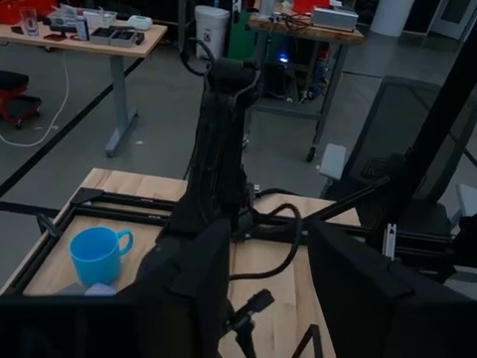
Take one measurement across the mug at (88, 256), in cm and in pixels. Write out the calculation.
Real size ≈ 8.8 cm
Edges: (71, 256), (120, 256)
Size in pixels = 120 − 71 = 49 px
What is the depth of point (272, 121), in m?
3.24
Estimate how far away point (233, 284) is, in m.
0.68
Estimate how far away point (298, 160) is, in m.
2.73
